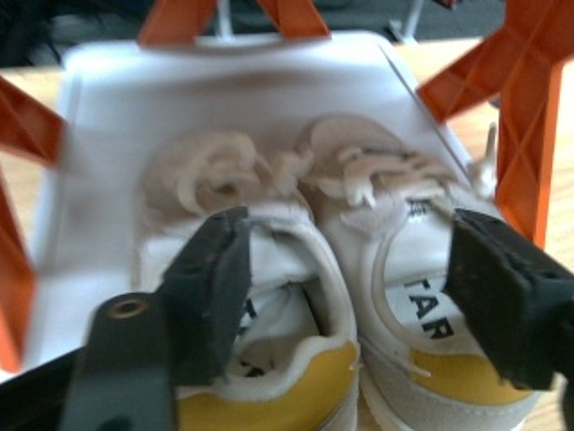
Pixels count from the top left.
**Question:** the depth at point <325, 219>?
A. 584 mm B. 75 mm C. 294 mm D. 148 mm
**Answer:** D

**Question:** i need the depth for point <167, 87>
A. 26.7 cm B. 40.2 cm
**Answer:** A

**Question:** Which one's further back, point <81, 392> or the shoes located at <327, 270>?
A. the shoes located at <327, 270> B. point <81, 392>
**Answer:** A

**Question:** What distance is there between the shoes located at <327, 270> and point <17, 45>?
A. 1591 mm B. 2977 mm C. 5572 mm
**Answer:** A

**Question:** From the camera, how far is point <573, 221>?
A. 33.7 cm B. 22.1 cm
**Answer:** B

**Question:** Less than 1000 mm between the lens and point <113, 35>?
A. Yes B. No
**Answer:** B

